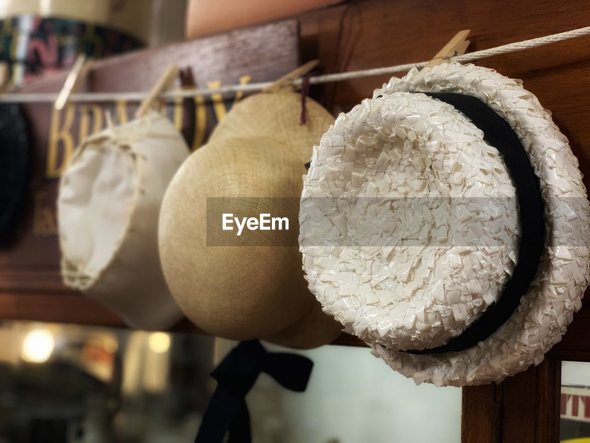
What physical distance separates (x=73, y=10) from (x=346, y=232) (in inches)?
34.5

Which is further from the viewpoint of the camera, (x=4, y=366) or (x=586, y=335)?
(x=4, y=366)

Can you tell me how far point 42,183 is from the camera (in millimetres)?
1072

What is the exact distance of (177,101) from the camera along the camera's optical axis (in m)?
0.90

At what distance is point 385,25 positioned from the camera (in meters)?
0.70

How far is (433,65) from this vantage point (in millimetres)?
551

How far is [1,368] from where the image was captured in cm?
134

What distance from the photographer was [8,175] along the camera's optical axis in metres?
1.08

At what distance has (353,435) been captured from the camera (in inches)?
29.0

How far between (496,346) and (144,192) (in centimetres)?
48

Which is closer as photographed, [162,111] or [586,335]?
[586,335]

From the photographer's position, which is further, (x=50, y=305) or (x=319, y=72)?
(x=50, y=305)

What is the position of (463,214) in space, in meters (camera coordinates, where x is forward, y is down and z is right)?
(0.43, -0.01, 0.13)

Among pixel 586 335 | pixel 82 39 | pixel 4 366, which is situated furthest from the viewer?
pixel 4 366

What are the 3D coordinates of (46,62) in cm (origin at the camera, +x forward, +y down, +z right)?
(114, -31, -49)

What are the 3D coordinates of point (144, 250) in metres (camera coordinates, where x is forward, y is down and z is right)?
(0.78, 0.04, -0.20)

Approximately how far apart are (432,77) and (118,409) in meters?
0.99

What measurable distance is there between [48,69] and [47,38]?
6 centimetres

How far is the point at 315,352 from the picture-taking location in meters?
0.76

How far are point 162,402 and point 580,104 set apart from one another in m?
0.97

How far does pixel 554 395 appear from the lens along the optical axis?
1.84 ft

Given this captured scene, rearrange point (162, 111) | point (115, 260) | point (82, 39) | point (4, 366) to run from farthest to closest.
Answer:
point (4, 366)
point (82, 39)
point (162, 111)
point (115, 260)

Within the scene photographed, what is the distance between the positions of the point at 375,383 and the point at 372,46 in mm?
415
